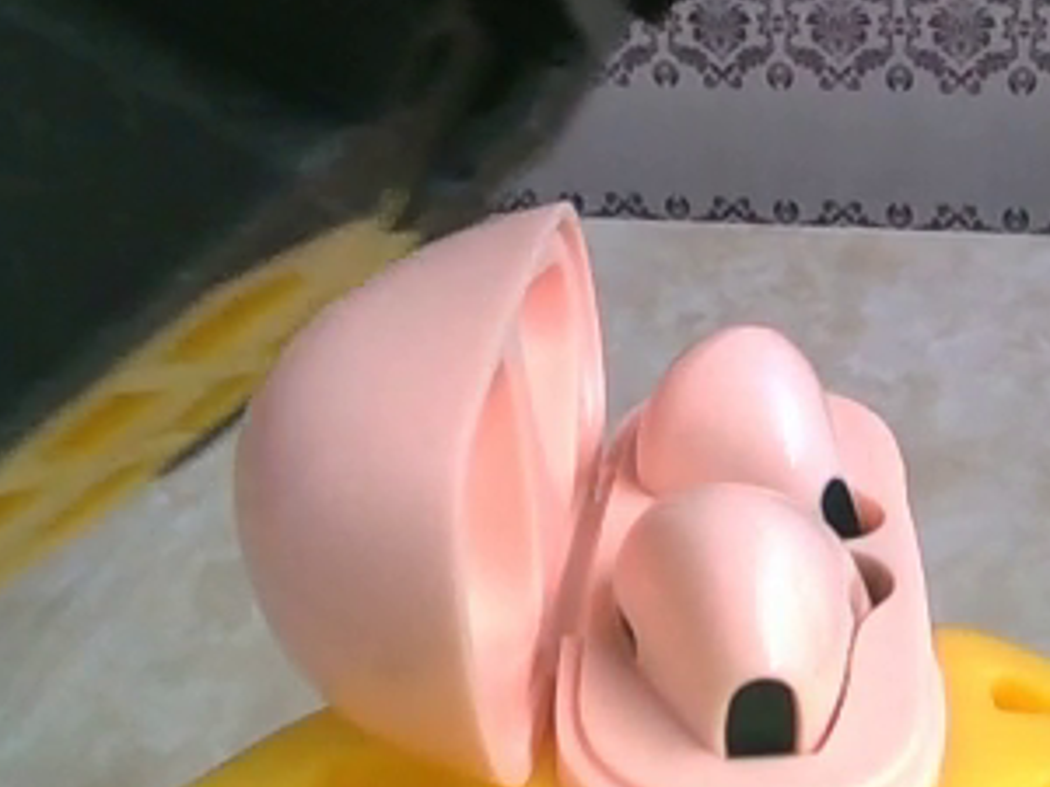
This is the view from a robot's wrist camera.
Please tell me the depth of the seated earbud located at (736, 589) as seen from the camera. 67 millimetres
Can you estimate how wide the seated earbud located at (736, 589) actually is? 12 millimetres
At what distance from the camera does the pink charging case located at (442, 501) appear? 63 millimetres
